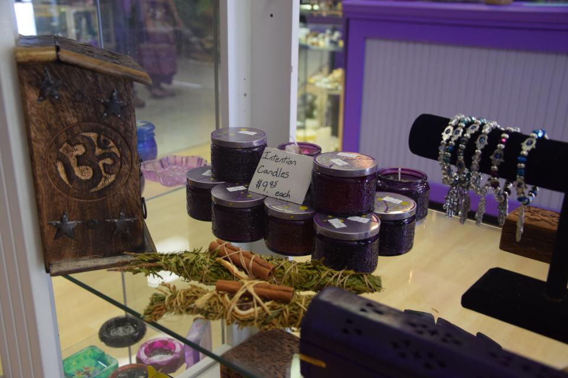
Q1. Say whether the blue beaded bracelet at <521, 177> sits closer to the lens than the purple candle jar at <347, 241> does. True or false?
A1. true

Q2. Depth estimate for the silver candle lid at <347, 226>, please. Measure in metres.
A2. 0.881 metres

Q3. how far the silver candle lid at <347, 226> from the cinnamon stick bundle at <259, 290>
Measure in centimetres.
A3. 13.1 centimetres

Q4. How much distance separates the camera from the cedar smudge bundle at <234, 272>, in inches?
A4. 33.7 inches

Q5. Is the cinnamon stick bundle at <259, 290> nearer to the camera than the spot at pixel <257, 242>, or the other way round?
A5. the cinnamon stick bundle at <259, 290>

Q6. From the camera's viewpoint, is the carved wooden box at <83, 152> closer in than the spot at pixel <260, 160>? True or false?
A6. true

